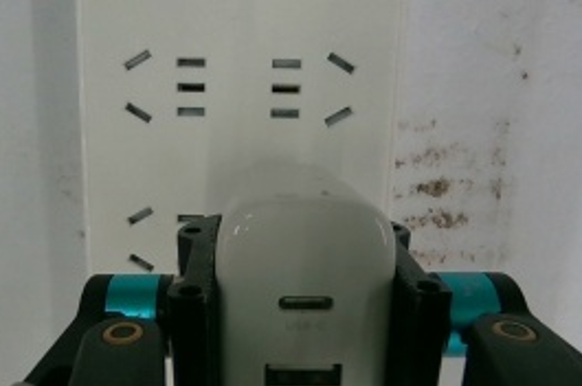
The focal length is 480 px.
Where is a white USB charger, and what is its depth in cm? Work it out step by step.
Position in the image: (306, 336)
Edge pixels: (220, 328), (385, 328)
Apparent span = 385 - 220 = 165 px
Actual span ≈ 2.9 cm
Depth = focal length · actual span / apparent span = 480 · 2.9 / 165 = 8.4 cm
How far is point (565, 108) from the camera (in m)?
0.15
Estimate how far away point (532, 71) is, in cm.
14.9
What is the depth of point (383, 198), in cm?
13.0
